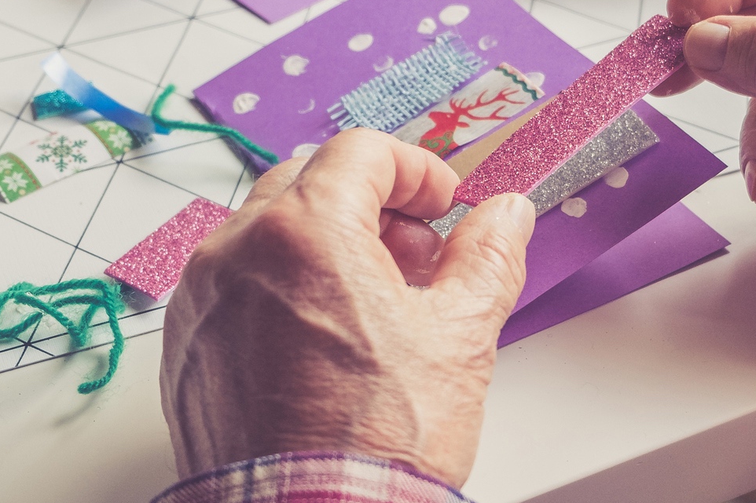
(1) Before the grasp: does the small pink glitter rectangle at <578, 113> fit within a 0.3 in grip aperture? Write 1 for yes and 0 for no.
Solution: 0
